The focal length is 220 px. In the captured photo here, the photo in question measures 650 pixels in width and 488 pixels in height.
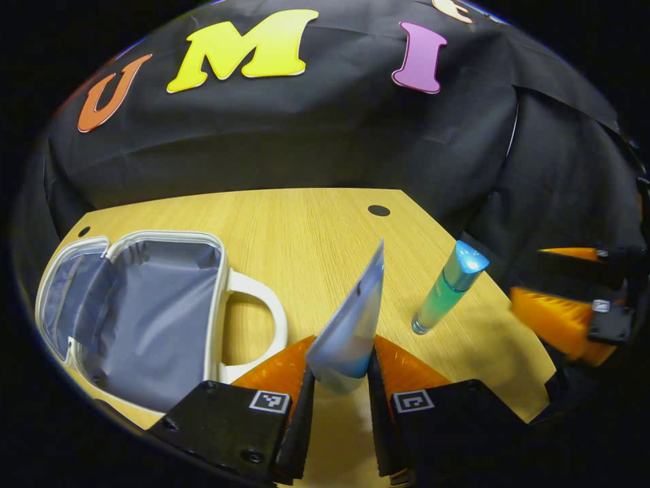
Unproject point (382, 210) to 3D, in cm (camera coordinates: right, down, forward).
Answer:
(13.2, -8.9, 48.1)

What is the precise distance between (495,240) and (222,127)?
886 millimetres

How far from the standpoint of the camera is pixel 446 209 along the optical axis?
0.631 metres

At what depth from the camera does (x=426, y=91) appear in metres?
0.365

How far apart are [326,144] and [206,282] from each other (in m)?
0.415

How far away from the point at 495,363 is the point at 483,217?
584 mm

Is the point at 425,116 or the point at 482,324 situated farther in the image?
the point at 425,116

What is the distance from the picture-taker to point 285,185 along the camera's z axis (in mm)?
522

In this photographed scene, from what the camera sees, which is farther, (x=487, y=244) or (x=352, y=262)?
(x=487, y=244)

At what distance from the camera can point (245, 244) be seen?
0.355 m

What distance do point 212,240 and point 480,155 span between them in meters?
0.694

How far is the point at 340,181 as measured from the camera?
538mm

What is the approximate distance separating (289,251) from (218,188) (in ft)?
1.017

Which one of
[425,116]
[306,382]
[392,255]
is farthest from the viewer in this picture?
[425,116]

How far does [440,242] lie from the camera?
398 mm

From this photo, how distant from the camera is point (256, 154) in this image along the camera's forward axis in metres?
0.446

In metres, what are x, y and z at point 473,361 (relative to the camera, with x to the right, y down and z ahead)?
(0.193, 0.180, 0.194)

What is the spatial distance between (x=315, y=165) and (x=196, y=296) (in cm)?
41.6

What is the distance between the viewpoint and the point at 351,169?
1.693ft

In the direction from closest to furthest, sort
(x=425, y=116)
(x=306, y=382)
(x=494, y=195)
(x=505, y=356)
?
(x=306, y=382) < (x=505, y=356) < (x=425, y=116) < (x=494, y=195)

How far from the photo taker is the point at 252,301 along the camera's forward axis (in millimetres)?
264

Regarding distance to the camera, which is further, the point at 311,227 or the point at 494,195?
the point at 494,195

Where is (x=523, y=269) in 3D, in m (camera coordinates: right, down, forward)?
(0.659, 0.096, 0.484)
